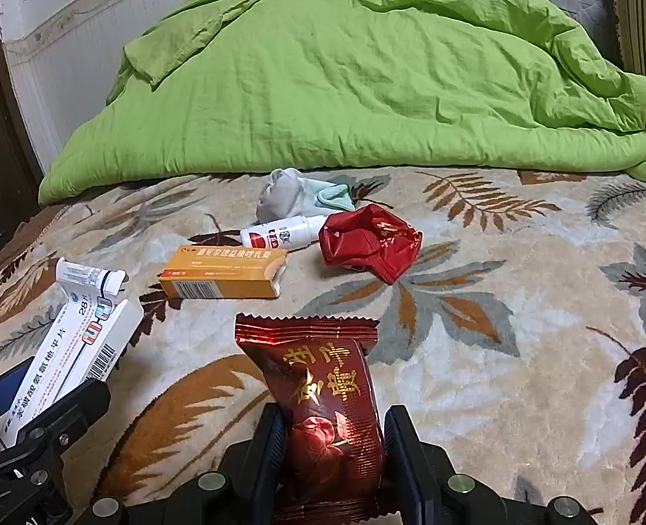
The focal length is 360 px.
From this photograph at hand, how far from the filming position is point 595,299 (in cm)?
22.5

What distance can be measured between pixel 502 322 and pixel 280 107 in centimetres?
41.9

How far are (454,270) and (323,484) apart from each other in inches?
8.92

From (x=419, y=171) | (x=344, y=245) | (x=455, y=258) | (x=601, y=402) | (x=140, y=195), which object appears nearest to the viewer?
(x=601, y=402)

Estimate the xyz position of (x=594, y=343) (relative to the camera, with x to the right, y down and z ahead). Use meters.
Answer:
(0.186, 0.048, 0.191)

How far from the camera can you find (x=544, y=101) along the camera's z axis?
0.48 metres

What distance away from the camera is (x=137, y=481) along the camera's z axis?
15.1 cm

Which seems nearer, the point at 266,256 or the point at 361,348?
the point at 361,348

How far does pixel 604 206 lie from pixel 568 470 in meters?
0.37

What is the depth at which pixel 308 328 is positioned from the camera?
0.393 ft

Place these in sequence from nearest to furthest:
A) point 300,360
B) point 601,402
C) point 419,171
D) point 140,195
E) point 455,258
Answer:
point 300,360, point 601,402, point 455,258, point 419,171, point 140,195

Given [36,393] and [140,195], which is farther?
[140,195]

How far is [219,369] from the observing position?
22.1cm

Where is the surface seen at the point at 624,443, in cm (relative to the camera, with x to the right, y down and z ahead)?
(16.8, 9.1, 12.6)

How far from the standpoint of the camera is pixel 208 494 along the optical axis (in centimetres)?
6.6

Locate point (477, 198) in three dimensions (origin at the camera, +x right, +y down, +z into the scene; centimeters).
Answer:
(17.4, -7.7, 37.9)

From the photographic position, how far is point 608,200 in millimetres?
362

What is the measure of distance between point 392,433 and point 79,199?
0.71 m

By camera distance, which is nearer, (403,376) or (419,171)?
(403,376)

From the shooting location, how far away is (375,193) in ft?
1.35

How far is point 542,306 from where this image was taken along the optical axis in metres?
0.23

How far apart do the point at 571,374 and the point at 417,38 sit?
1.870 feet

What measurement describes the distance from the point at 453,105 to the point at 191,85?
41.1cm
